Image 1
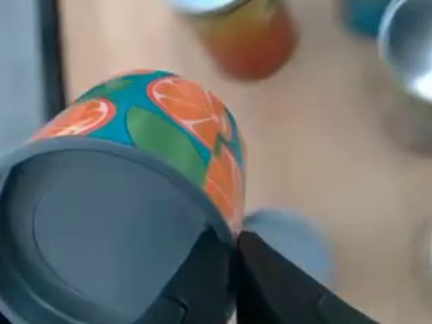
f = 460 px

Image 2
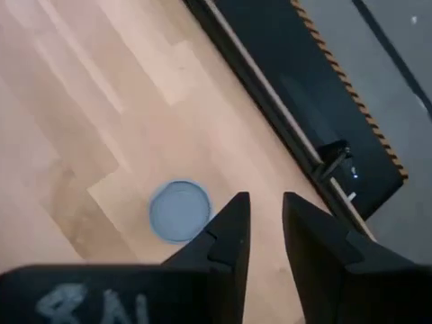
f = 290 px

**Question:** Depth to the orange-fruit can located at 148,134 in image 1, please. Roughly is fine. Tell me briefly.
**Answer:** 10 centimeters, roughly.

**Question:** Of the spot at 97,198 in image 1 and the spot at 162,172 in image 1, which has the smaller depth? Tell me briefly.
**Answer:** the spot at 162,172 in image 1

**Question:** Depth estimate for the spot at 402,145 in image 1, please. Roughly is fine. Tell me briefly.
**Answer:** Maybe 29 centimeters.

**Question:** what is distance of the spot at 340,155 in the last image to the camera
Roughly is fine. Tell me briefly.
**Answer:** Looks like 39 centimeters.

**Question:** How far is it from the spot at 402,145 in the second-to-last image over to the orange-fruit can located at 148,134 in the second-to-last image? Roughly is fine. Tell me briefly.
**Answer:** About 23 centimeters, straight-line.

